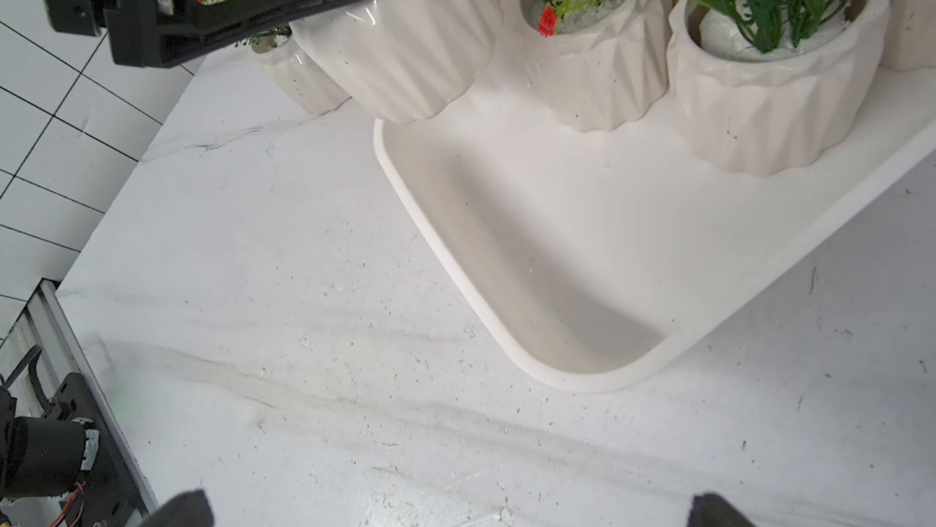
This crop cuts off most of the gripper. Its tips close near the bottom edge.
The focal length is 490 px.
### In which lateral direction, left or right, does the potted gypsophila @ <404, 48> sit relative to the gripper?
left

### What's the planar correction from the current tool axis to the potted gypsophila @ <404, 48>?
left: 0.8 in; up: 2.5 in

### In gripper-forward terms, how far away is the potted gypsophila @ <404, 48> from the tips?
about 6.5 in

